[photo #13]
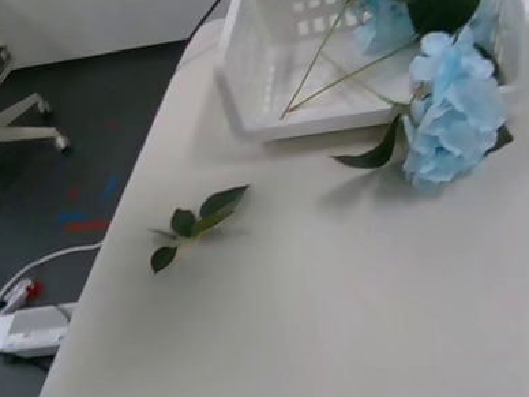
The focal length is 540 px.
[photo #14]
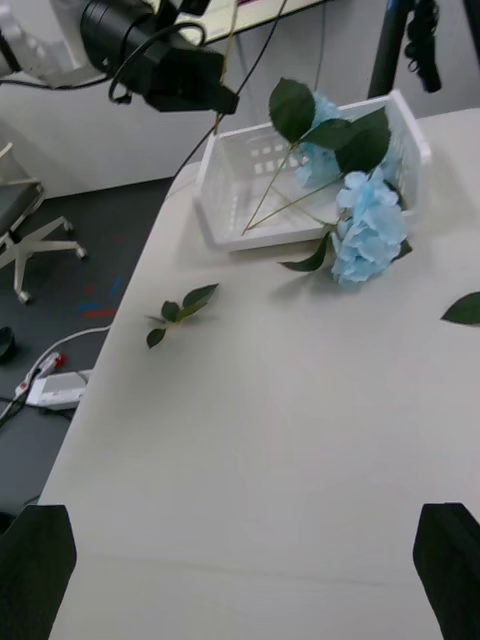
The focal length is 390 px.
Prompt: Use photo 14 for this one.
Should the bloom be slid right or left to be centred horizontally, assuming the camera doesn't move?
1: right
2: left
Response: 2: left

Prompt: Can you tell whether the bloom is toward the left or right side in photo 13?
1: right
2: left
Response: 1: right

